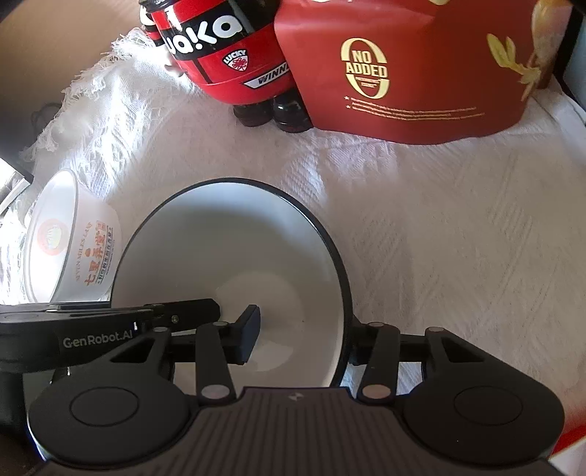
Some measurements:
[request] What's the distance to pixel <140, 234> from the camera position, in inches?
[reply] About 4.9 inches
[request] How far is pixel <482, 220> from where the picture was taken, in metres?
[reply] About 0.152 metres
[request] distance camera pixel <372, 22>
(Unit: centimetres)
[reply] About 9.1 centimetres
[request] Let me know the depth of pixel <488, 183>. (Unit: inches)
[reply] About 6.1 inches
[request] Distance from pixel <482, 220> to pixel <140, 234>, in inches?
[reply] About 8.1 inches
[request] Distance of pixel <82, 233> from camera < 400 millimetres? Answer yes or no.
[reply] Yes
